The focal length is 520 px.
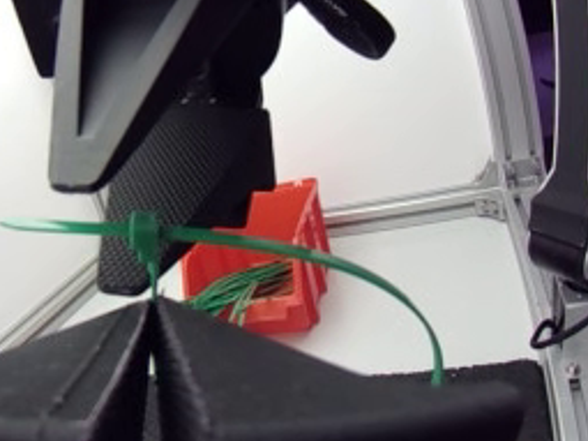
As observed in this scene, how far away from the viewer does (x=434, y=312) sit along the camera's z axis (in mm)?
590

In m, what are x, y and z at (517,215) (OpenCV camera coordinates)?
(0.310, 0.000, 0.674)

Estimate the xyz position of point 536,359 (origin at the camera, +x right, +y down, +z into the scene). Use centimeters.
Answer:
(24.4, 13.6, 46.5)

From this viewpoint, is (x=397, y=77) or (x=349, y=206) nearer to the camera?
(x=397, y=77)

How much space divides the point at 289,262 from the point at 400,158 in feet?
0.785

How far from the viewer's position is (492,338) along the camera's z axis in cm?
51.9

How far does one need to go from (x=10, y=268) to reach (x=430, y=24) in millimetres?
742

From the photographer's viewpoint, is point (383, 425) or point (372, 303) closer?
point (383, 425)

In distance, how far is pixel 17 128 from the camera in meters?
0.769

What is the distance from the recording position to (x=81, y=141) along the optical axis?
0.317ft

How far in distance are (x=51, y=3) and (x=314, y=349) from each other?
491mm

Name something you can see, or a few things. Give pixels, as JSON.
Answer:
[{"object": "box", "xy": [287, 220]}]

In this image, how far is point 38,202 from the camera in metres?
0.804

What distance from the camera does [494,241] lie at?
0.699 metres

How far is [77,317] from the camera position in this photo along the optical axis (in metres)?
0.788

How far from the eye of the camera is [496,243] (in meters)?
0.693

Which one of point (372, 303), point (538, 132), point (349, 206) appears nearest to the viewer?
point (372, 303)

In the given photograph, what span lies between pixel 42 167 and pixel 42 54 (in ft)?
2.379
